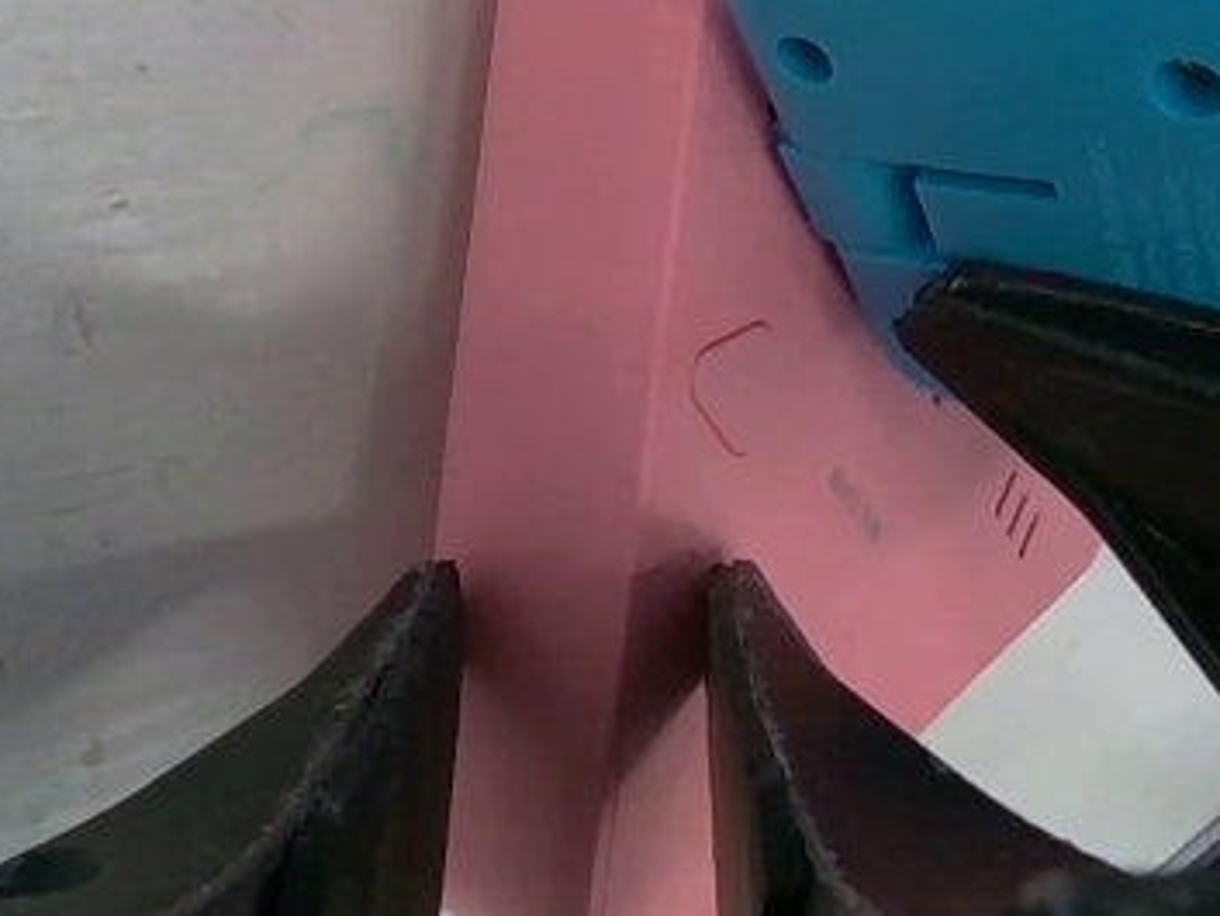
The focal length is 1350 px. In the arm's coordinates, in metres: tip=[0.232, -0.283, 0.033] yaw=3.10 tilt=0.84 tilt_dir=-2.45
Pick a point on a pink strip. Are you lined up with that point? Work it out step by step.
Pink strip: at (589, 554)
Spot straight below the gripper: (587, 575)
Offset right in the picture ≈ -0.003 m
Offset up in the picture ≈ 0.005 m
Picture right, in the arm's axes = (cos(yaw), sin(yaw)) = (cos(3.10), sin(3.10)) = (-0.999, 0.042)
Picture up, in the arm's axes = (-sin(yaw), cos(yaw)) = (-0.042, -0.999)
Move = offset right × picture right + offset up × picture up = -0.003 × (-0.999, 0.042) + 0.005 × (-0.042, -0.999) = (0.003, -0.005) m
New position = tip + move = (0.232, -0.283) + (0.003, -0.005) = (0.235, -0.288) m
Distance to move = √(0.003² + (-0.005)²) = 0.006 m
Lined up (within 0.02 m)? 0.006 < 0.02, so yes
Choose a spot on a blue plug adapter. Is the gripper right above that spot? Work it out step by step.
Blue plug adapter: at (1073, 70)
Spot straight below the gripper: (587, 575)
Offset right in the picture ≈ 0.015 m
Offset up in the picture ≈ 0.058 m
Picture right, in the arm's axes = (cos(yaw), sin(yaw)) = (cos(3.10), sin(3.10)) = (-0.999, 0.042)
Picture up, in the arm's axes = (-sin(yaw), cos(yaw)) = (-0.042, -0.999)
Move = offset right × picture right + offset up × picture up = 0.015 × (-0.999, 0.042) + 0.058 × (-0.042, -0.999) = (-0.017, -0.057) m
New position = tip + move = (0.232, -0.283) + (-0.017, -0.057) = (0.215, -0.340) m
Distance to move = √((-0.017)² + (-0.057)²) = 0.059 m
Lined up (within 0.02 m)? 0.059 ≥ 0.02, so no
